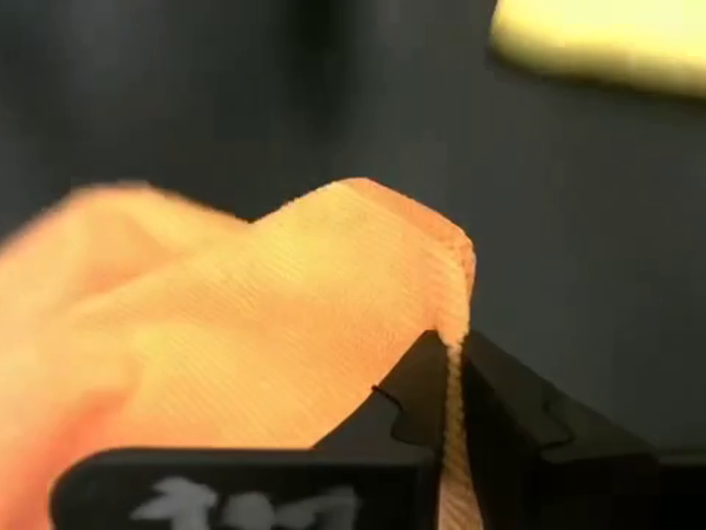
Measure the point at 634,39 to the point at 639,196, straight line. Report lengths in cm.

Going straight from the point at 634,39 to the point at 639,196 covers 6.8 cm.

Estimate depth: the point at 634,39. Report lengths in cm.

The camera sees the point at 634,39 at a depth of 18.1 cm.

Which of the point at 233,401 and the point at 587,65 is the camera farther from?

Of the point at 233,401 and the point at 587,65, the one with the larger depth is the point at 587,65.

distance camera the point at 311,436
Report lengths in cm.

The camera is separated from the point at 311,436 by 13.5 cm.

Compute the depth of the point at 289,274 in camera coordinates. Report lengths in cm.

The point at 289,274 is at a depth of 14.7 cm.

